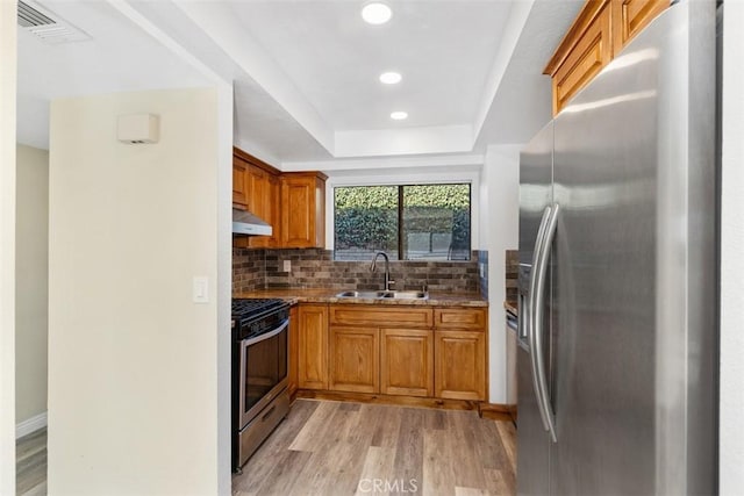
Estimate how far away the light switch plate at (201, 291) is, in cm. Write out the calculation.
Edge pixels: (200, 276), (200, 303)
True size ≈ 13.1 cm
Apparent size = 303 - 276 = 27 px
Focal length ≈ 380 px
Depth = focal length · true size / apparent size = 380 · 13.1 / 27 = 184.4 cm
